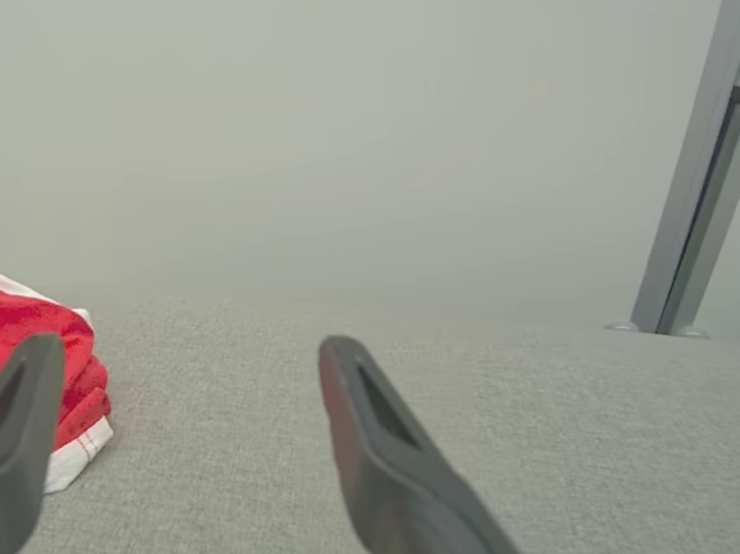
Of the spot at <370, 456> and the upright grey metal post at <716, 112>, which sits deeper in the scene? Return JSON. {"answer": "upright grey metal post at <716, 112>"}
Of the spot at <609, 515> and the spot at <40, 400>, which sits deeper in the scene? Return JSON. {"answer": "spot at <609, 515>"}
Of the spot at <484, 248> and the spot at <315, 319>, which sits deeper in the scene? Return JSON. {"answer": "spot at <484, 248>"}
Less than 0.4 m from the camera: is that where the spot at <447, 102> is? Return JSON. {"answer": false}
